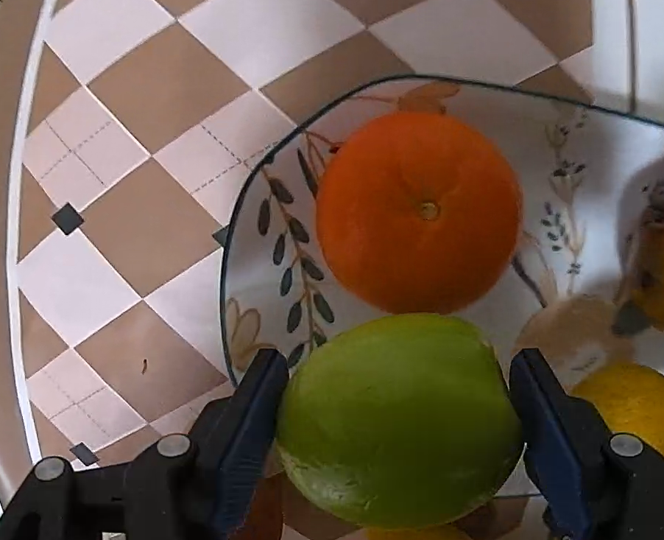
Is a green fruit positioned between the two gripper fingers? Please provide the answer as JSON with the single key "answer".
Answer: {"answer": "yes"}
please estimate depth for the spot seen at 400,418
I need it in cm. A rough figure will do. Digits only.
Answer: 9
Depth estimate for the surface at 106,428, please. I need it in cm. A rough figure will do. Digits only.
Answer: 20
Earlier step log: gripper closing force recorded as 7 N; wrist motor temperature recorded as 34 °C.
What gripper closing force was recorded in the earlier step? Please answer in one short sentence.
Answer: The recorded gripper closing force was 7 N.
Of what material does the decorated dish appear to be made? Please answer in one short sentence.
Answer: The dish appears to be made of glazed ceramic.
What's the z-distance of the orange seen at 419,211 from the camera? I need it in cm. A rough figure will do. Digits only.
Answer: 12
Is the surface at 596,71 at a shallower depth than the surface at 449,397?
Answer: no
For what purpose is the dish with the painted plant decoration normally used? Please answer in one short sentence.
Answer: It is normally used for holding or serving food.
